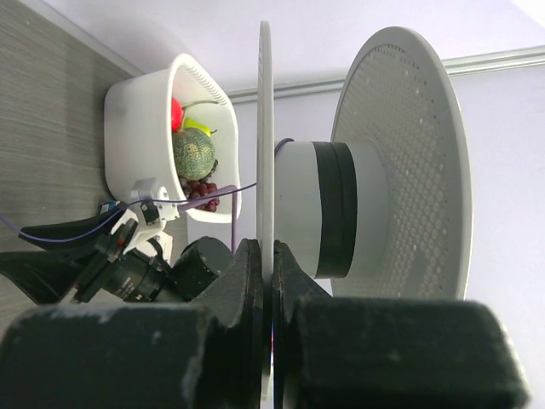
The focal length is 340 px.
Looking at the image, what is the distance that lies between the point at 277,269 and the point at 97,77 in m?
0.594

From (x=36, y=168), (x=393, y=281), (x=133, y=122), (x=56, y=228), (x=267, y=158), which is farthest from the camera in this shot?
(x=133, y=122)

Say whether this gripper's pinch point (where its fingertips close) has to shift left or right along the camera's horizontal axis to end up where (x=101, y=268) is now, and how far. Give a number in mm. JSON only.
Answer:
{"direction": "left", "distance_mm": 168}

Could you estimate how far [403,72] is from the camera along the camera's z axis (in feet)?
0.504

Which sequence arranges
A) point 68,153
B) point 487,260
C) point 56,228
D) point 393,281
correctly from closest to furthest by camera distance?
point 393,281, point 56,228, point 68,153, point 487,260

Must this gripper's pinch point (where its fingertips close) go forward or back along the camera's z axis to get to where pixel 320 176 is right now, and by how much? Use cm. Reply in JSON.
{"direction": "forward", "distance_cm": 3.3}

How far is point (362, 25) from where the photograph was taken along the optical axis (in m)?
0.616

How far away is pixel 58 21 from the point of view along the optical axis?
494mm

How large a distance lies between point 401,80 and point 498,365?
0.150 meters

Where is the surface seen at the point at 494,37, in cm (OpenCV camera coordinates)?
(46.1, -35.2, 68.9)

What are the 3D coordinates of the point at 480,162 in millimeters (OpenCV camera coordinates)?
(489, -103, 782)

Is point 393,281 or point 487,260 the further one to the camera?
point 487,260

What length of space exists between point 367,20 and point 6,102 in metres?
0.573

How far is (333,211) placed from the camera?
0.177 meters

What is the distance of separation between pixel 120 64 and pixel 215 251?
1.546 feet

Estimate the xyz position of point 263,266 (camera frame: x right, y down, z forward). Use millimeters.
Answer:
(-3, 19, 104)

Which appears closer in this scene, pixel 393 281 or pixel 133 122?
pixel 393 281

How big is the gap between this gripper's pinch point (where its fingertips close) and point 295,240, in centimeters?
3.2

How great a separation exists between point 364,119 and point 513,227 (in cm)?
76.2

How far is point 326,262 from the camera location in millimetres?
185

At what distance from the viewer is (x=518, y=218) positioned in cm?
76.5

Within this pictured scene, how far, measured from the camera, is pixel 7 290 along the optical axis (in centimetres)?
38.4

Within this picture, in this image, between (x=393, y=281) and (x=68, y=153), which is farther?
(x=68, y=153)

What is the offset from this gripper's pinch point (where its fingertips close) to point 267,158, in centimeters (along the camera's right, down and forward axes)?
(0.2, -3.3, -4.4)

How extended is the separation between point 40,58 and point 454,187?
0.546m

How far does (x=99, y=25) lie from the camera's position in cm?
54.9

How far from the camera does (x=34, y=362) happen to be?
0.100 ft
